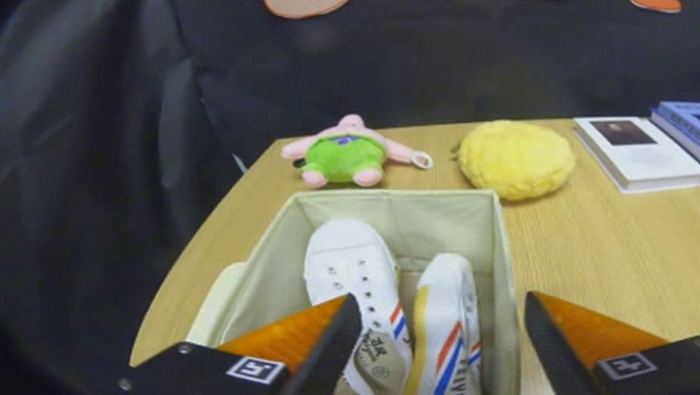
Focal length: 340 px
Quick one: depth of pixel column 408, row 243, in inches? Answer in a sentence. Pixel column 408, row 243 sits 13 in from the camera.
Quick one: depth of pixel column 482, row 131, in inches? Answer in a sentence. Pixel column 482, row 131 sits 19 in from the camera.
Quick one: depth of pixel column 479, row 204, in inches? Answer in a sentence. Pixel column 479, row 204 sits 11 in from the camera.
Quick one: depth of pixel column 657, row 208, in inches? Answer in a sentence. Pixel column 657, row 208 sits 13 in from the camera.
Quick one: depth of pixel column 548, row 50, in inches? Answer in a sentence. Pixel column 548, row 50 sits 25 in from the camera.
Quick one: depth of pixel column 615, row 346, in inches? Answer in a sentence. Pixel column 615, row 346 sits 3 in from the camera.
